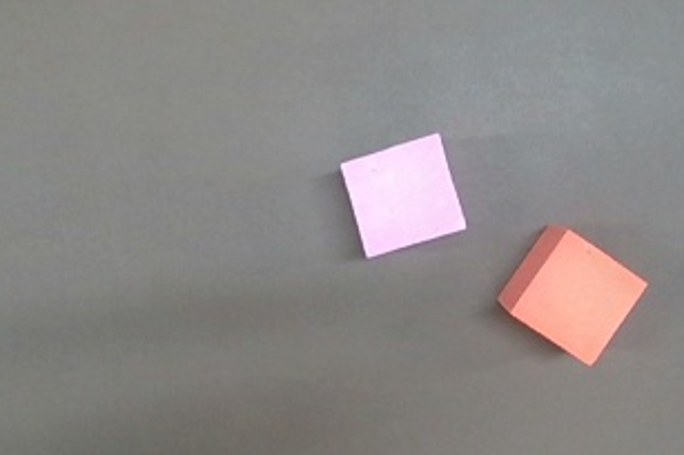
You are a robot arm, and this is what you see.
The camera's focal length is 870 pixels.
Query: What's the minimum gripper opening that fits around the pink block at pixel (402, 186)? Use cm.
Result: 6 cm
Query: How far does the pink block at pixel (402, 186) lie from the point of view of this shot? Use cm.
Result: 52 cm
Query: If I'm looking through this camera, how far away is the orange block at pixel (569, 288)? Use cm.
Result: 52 cm
